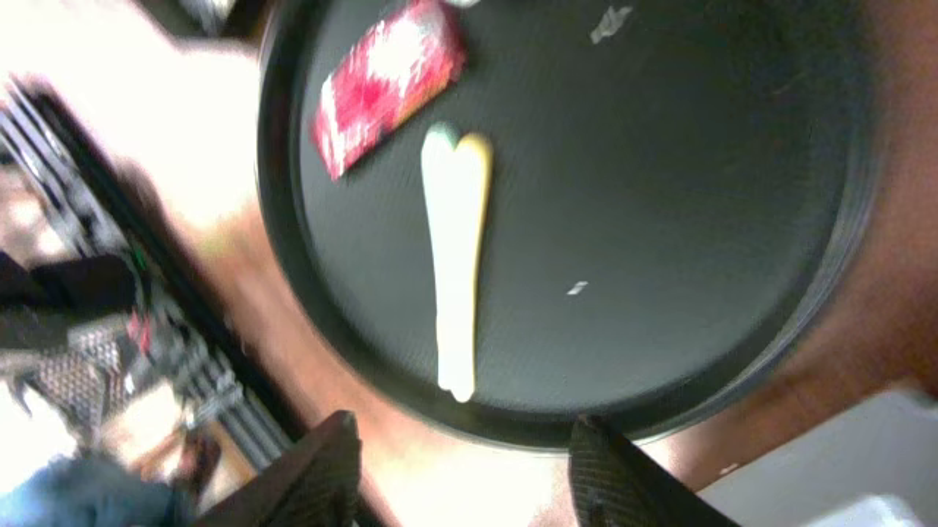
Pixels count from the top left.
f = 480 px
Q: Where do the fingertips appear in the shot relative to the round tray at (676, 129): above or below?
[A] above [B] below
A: [B] below
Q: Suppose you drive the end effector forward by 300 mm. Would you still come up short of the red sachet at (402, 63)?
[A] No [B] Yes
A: [A] No
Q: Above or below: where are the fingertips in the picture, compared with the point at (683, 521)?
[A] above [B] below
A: [A] above
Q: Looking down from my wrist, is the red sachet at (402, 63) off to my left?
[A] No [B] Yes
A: [B] Yes
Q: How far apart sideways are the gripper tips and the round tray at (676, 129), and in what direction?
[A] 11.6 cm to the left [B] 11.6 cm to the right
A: [B] 11.6 cm to the right
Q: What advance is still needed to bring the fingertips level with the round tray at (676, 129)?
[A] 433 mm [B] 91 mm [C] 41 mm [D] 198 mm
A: [D] 198 mm
